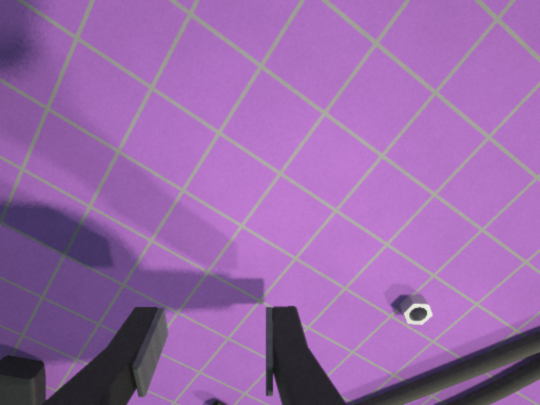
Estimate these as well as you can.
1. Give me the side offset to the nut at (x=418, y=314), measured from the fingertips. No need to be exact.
That's 8 cm right.
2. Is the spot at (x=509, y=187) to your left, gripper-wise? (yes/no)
no
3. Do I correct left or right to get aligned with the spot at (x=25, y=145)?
Going by the photo, left.
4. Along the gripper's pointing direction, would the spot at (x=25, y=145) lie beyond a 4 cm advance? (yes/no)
no
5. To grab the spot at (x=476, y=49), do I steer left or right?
Pretty sure it's right.
